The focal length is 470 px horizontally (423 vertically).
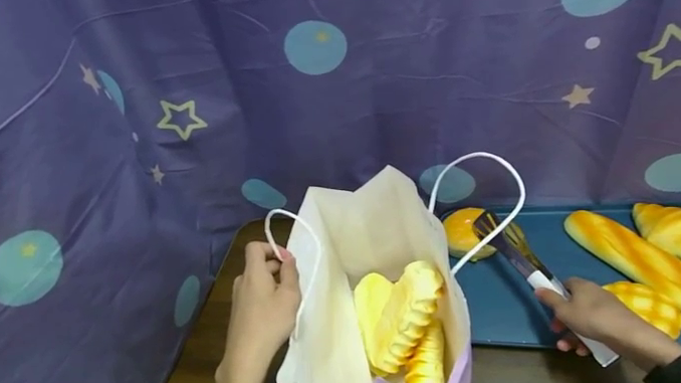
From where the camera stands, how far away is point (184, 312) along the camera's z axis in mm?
666

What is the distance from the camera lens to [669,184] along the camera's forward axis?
69.0 centimetres

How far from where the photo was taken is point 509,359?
0.586m

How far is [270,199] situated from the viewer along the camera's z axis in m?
0.840

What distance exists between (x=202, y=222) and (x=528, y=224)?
537 millimetres

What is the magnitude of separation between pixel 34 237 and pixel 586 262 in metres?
0.655

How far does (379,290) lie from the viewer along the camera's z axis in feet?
1.965

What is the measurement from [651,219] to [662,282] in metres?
0.118

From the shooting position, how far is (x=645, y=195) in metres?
0.718

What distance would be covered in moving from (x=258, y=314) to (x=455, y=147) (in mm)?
429

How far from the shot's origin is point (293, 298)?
412mm

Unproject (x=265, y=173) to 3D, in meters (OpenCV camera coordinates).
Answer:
(-0.126, -0.033, 0.794)

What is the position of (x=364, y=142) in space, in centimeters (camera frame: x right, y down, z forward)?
(3.5, -7.9, 72.4)

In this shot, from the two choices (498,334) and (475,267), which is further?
(475,267)

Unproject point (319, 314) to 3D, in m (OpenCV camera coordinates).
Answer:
(-0.024, 0.153, 0.515)

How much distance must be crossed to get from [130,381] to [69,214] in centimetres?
26.4

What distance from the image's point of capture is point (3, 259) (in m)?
0.350

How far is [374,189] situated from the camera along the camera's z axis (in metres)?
0.543

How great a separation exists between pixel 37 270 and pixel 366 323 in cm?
37.3
